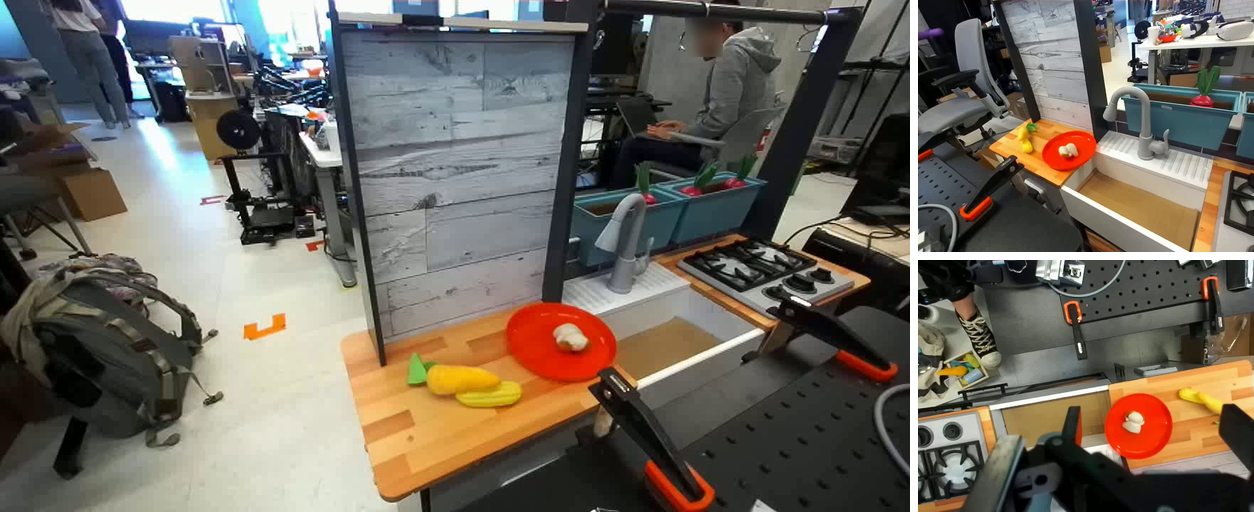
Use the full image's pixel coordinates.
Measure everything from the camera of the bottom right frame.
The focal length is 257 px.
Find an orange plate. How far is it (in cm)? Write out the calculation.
Location: (1154, 436)
Edges: (1104, 426), (1172, 426)
Size in the image = 1172 - 1104 = 68 px
Real size ≈ 18.7 cm
Depth = focal length * real size / size in the image = 257 * 18.7 / 68 = 70.7 cm
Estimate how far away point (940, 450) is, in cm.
68.0
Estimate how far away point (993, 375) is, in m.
1.171
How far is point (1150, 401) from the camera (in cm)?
70.2
